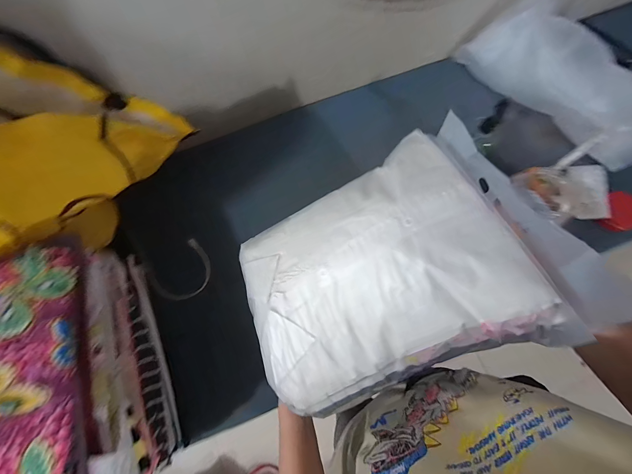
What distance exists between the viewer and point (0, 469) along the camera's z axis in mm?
310

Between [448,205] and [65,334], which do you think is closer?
[448,205]

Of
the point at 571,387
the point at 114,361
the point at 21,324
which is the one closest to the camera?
the point at 21,324

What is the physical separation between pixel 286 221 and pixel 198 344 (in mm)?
400

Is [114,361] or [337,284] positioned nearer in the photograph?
[337,284]

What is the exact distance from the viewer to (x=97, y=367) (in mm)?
396

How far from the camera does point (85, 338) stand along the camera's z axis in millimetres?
393

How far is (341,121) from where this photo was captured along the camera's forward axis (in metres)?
0.744

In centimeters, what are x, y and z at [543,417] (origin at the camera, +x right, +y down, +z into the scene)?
(18.7, 14.9, 23.5)

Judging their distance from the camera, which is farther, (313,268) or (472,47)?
(472,47)

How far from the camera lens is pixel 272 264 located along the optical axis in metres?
0.377

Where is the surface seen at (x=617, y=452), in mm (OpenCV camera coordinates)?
(205, 147, 194)

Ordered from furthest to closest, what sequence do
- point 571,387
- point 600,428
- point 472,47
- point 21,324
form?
point 472,47 > point 571,387 > point 21,324 > point 600,428

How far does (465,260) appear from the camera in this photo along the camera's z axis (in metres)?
0.269

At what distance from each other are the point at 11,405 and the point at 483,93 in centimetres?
104.7

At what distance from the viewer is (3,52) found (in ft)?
1.189

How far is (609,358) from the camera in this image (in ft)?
1.041

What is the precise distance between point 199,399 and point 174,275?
262 millimetres

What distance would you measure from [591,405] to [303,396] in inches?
20.37

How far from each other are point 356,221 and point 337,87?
0.503m

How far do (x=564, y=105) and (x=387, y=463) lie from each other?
766mm

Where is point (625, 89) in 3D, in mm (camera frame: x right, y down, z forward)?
(671, -320, 619)

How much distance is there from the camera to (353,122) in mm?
749
